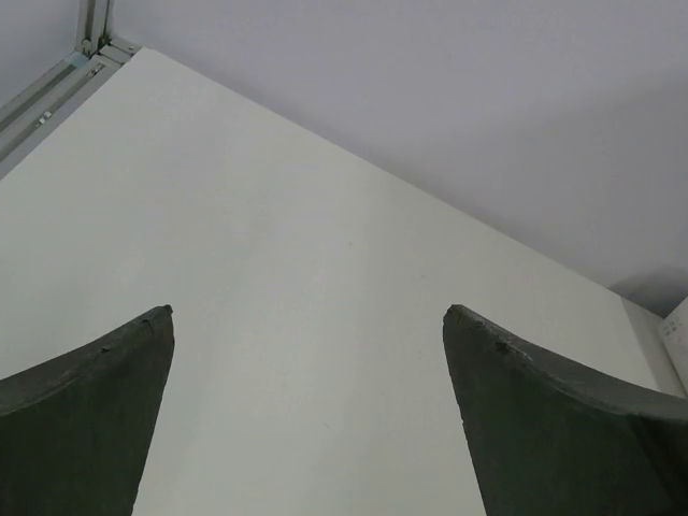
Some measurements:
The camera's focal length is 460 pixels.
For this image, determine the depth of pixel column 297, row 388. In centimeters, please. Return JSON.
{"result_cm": 41.1}
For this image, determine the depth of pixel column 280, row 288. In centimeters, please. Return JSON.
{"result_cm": 46.7}
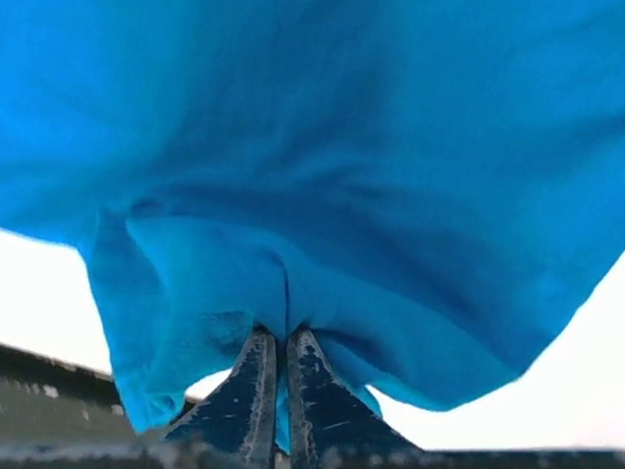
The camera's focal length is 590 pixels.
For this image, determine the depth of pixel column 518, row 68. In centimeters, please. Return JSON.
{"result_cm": 18.5}
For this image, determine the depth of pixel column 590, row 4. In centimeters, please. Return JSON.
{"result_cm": 17.7}
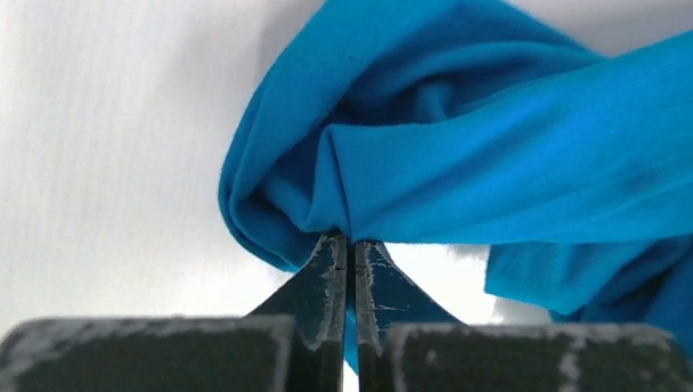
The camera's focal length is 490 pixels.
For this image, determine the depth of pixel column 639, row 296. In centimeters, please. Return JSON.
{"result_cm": 15.9}
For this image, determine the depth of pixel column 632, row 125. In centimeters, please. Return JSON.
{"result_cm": 14.0}
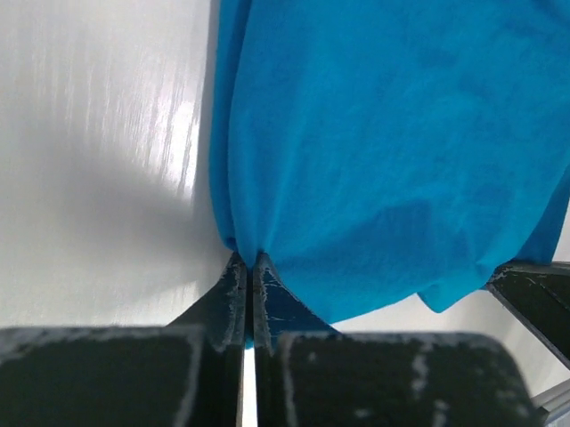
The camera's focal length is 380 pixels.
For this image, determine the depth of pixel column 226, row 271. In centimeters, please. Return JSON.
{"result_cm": 12.0}
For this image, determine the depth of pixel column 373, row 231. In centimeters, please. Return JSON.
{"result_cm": 18.1}
